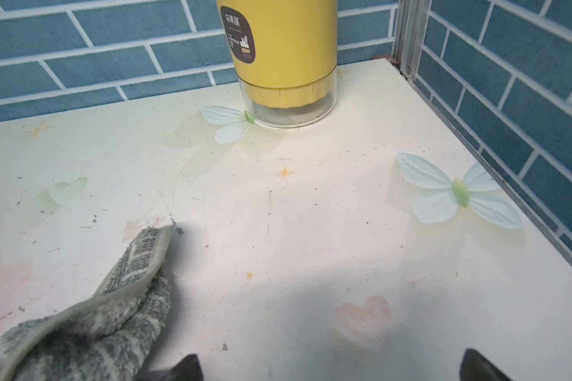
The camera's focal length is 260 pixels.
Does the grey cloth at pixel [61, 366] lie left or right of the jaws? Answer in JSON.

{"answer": "left"}

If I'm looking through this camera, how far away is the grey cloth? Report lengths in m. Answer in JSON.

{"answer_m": 0.12}

